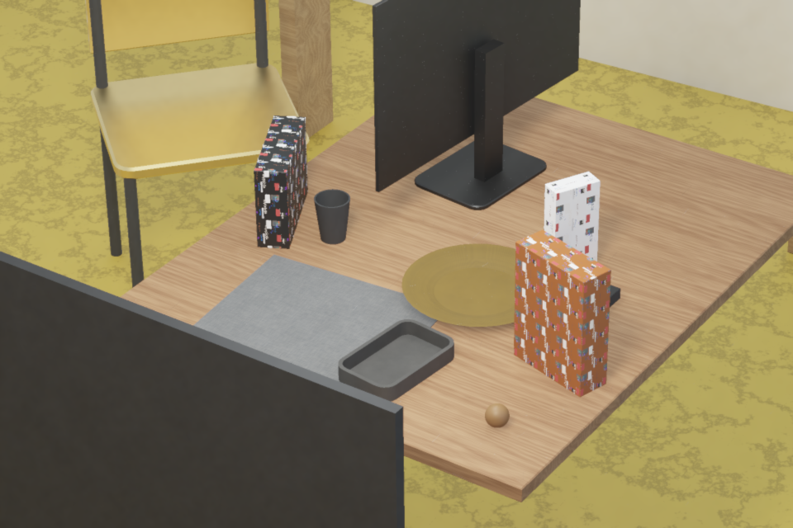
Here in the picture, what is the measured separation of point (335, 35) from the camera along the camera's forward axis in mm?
6898

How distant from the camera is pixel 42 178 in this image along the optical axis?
624.0 cm

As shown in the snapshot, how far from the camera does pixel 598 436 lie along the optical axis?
208.01 inches

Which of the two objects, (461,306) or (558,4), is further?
(558,4)

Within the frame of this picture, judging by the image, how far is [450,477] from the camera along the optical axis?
5.17 metres

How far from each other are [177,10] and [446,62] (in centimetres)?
138.4

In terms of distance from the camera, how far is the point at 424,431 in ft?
12.93

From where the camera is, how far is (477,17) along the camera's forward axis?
4430mm

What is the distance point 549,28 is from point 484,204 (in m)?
0.38

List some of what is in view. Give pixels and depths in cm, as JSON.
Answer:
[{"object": "plate", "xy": [464, 285], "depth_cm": 429.6}, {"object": "tray", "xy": [396, 360], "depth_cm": 410.5}]

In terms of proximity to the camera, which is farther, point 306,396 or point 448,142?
point 448,142

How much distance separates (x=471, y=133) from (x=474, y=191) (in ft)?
0.36

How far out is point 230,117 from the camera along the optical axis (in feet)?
18.21

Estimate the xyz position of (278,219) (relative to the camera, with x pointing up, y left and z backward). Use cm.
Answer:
(7.9, 21.0, -438.2)

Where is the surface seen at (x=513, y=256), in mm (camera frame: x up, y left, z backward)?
(14, -208, -4354)

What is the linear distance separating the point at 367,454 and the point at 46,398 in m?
0.62

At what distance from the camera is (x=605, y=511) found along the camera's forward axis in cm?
506.3

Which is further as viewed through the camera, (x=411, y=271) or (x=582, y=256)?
(x=411, y=271)
